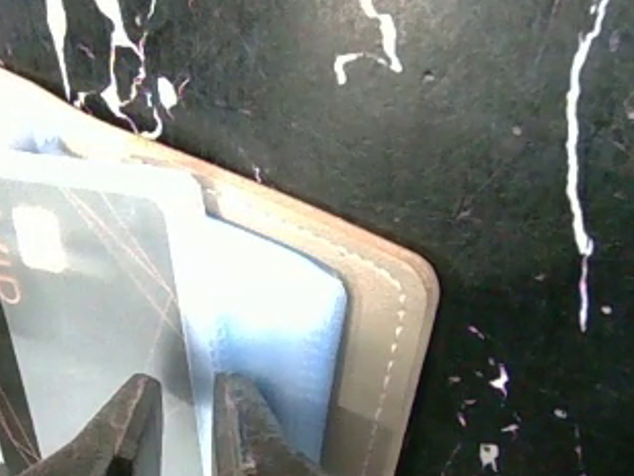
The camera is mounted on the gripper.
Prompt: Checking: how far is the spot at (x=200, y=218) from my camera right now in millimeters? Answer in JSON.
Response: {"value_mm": 137}

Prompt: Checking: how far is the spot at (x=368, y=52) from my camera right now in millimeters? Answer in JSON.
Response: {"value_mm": 114}

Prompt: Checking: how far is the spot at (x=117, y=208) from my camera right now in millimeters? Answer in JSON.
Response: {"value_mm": 143}

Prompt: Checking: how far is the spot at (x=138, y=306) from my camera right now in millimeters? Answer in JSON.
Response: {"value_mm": 150}

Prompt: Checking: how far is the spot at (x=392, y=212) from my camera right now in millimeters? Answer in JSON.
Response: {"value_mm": 122}

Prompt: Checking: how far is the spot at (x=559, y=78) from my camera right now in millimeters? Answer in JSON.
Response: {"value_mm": 101}

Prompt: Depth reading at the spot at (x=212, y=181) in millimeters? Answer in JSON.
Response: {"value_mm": 138}

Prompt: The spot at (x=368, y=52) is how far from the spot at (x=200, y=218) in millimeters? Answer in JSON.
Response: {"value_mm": 39}

